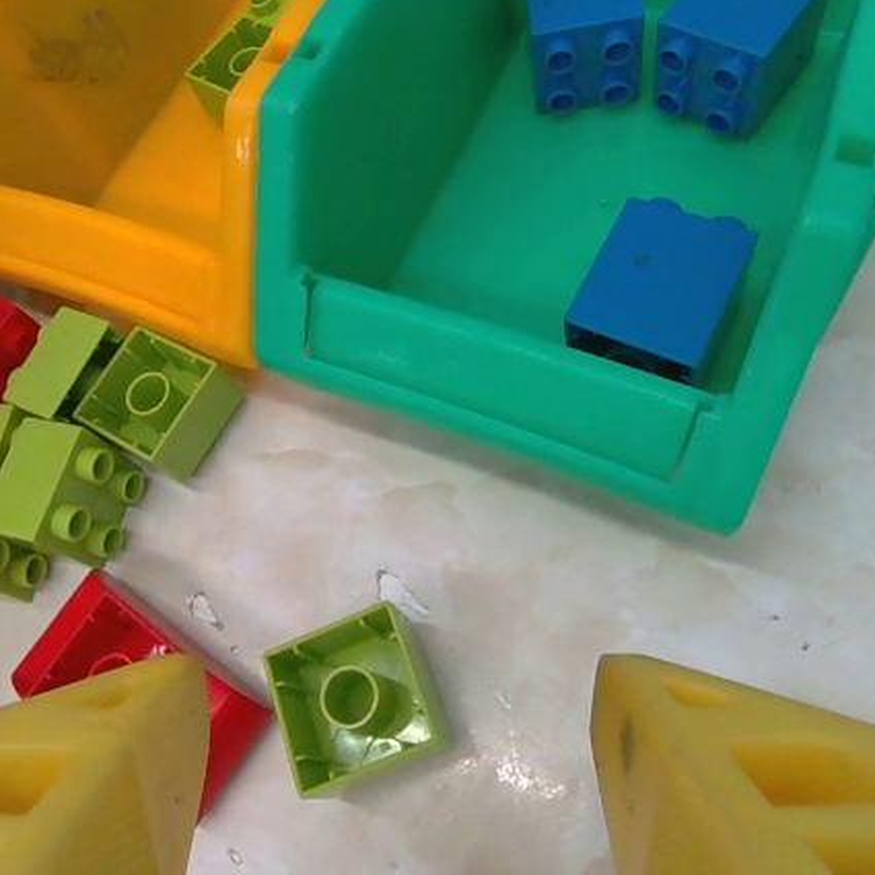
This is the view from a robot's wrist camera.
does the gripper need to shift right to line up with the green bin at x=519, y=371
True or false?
true
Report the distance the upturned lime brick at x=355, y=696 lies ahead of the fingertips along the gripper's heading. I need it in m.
0.063 meters
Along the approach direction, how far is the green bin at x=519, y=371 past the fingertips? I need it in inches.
3.5 inches
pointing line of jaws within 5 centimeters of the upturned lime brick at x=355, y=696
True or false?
false
